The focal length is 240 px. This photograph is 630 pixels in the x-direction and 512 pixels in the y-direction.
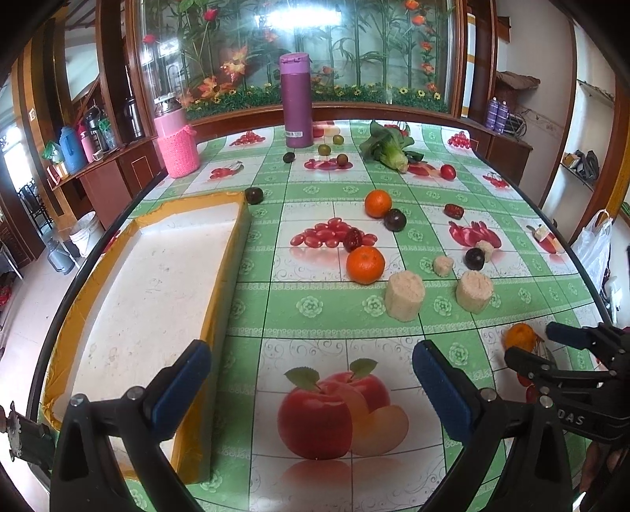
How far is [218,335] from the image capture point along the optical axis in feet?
0.53

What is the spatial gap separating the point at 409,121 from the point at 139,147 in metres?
1.52

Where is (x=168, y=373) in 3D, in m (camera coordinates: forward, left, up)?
(0.076, 0.056, -0.039)

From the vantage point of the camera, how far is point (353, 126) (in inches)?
20.50

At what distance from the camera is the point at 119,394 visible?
0.472ft

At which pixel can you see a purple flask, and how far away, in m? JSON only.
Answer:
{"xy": [296, 101], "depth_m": 0.406}

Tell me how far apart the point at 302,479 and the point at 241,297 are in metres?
0.16

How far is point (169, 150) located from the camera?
0.38 metres

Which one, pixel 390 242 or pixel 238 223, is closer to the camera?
pixel 238 223

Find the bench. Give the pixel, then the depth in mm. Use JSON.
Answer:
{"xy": [394, 327], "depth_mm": 191}

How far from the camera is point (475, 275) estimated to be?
0.19 metres

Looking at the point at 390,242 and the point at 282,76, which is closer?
the point at 390,242

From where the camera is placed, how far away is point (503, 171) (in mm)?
1070

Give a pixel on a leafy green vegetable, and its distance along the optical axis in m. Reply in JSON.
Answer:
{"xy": [388, 148], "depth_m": 0.381}

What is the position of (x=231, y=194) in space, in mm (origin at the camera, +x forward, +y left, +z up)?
(264, 94, 91)

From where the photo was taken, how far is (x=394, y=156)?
0.37 m

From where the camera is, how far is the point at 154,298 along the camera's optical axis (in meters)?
0.22

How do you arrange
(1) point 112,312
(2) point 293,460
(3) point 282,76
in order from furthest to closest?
1. (3) point 282,76
2. (1) point 112,312
3. (2) point 293,460

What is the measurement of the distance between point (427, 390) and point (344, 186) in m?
0.32

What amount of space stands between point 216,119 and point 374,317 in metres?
1.29

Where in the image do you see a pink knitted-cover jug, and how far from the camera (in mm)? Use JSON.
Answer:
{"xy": [177, 144], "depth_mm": 376}
